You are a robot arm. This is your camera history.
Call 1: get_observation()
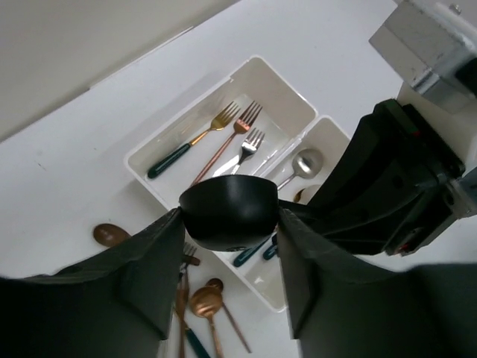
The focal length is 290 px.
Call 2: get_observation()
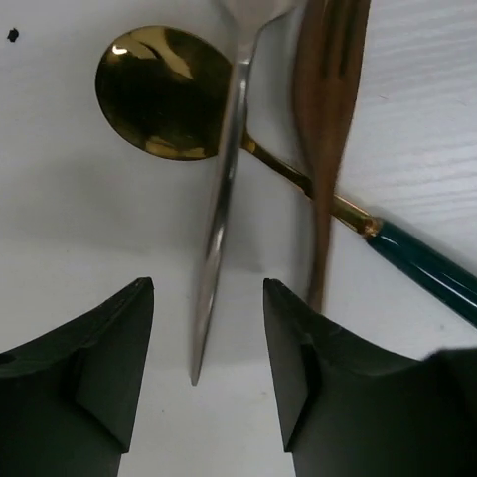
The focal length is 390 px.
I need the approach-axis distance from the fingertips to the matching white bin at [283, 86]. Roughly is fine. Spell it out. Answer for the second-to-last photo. Three hundred twenty-four millimetres.
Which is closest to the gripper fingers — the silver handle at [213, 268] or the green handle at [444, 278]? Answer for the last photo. The silver handle.
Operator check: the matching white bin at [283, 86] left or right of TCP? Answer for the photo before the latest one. Right.
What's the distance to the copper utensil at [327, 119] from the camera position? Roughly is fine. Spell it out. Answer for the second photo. One hundred eighteen millimetres.
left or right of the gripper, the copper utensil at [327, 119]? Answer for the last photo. Right.
